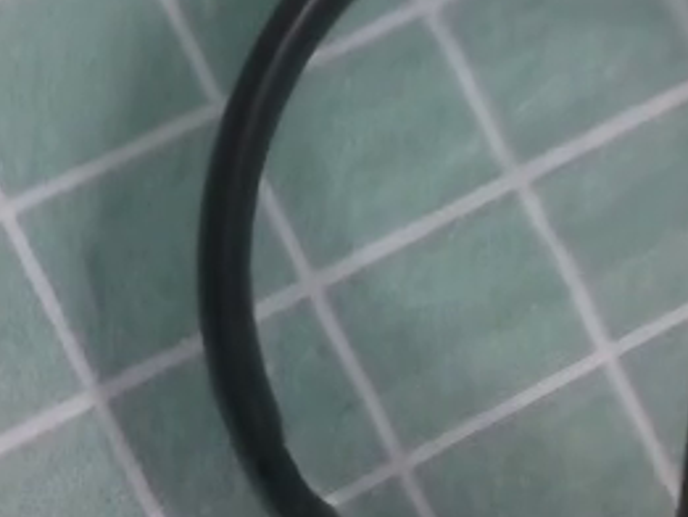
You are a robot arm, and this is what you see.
1. The spot at <225, 209> closer than 20cm to the lens?
No.
2. Tell me the distance between the camera and the point at <54, 11>. I need it in centimetres.
31.7
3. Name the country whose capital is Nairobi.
Nairobi is the capital of Kenya.
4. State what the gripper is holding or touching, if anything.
Nothing visible
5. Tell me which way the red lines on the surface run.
The lines on the surface are not red but whitish, and they run diagonally in two directions, crossing to form a grid.
6. How far does the camera sit from the point at <520, 109>? I need it in centimetres.
32.8
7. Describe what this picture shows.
A smooth, dark curved band lies across a green surface patterned with a grid of pale lines.
